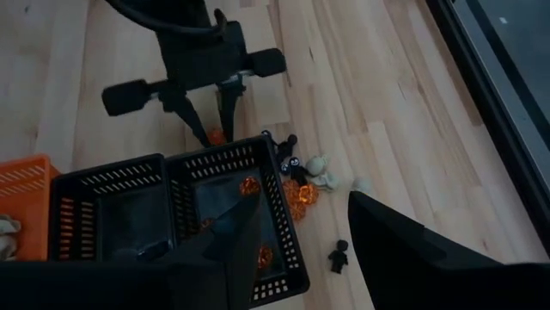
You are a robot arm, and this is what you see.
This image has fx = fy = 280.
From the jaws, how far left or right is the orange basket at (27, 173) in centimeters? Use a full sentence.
To line the gripper up with the orange basket, it needs to move 27.5 centimeters left.

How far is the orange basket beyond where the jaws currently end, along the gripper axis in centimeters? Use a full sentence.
Only counting the approach direction, the orange basket is forward of the fingertip plane by 17.2 centimeters.

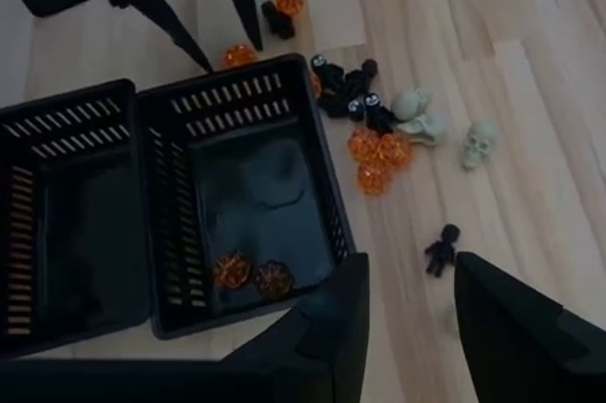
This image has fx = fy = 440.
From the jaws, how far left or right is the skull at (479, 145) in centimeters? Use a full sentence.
To line the gripper up with the skull at (479, 145), it needs to move 6.6 centimeters right.

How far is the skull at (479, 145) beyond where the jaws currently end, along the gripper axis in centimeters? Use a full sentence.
Only counting the approach direction, the skull at (479, 145) is forward of the fingertip plane by 20.1 centimeters.

